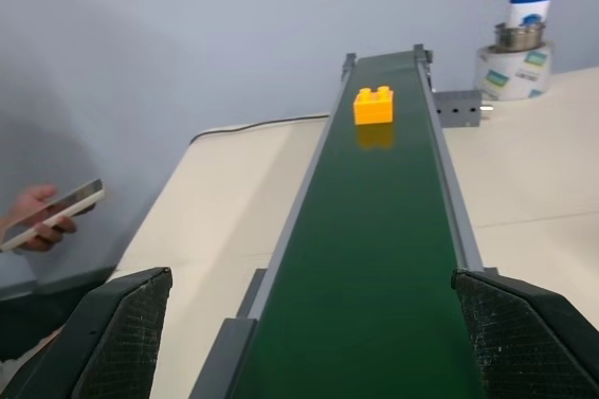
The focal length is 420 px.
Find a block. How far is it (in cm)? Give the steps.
Pixel: (374, 107)
Opposite edges: (353, 106), (391, 104)
Size in pixels = sqrt((391 - 353)^2 + (106 - 104)^2) = 38 px
Real size ≈ 2.9 cm
Depth = focal length * real size / size in pixels = 420 * 2.9 / 38 = 32.1 cm
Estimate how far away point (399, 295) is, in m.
0.156
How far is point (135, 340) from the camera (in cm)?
8.1
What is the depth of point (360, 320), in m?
0.150
